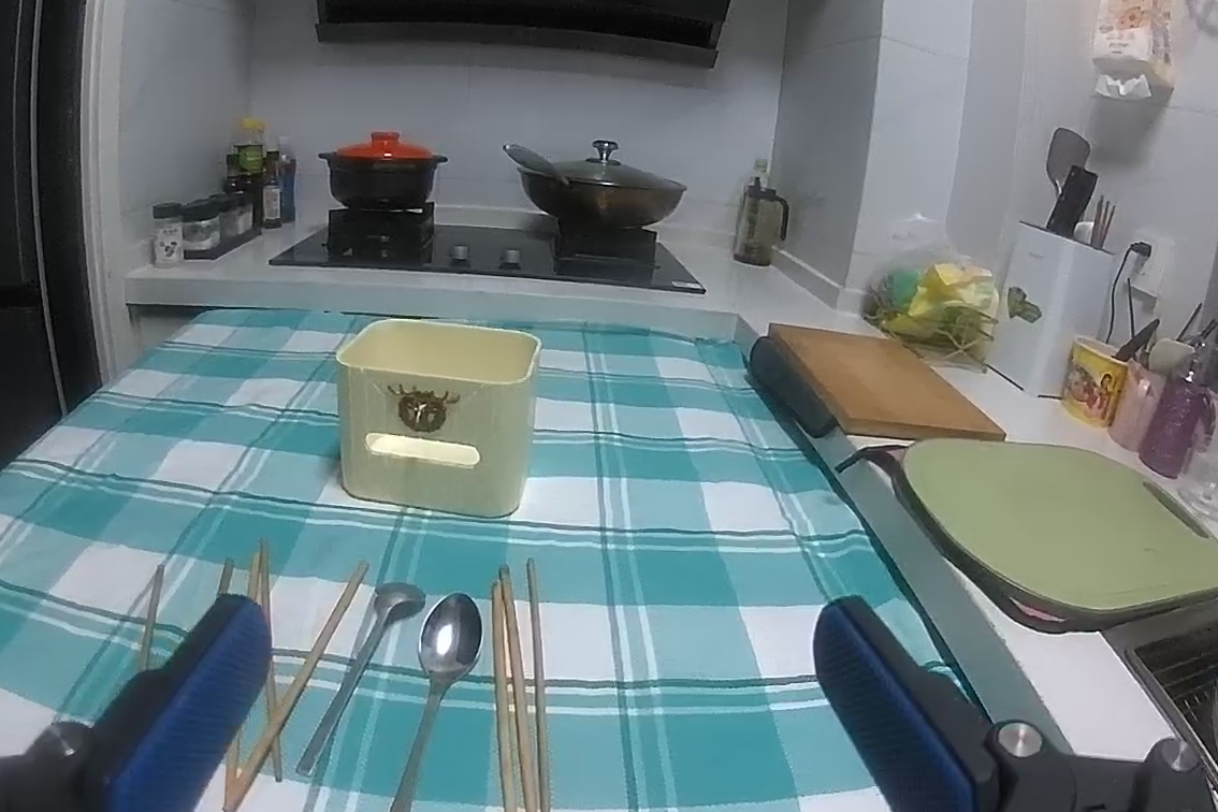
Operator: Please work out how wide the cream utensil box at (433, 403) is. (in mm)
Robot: 160 millimeters
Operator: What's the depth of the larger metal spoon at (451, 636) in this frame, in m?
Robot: 0.397 meters
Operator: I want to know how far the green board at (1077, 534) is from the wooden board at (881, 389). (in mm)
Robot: 302 millimeters
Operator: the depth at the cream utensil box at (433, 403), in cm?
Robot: 51.2 centimeters
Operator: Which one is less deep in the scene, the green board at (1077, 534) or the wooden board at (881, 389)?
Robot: the green board
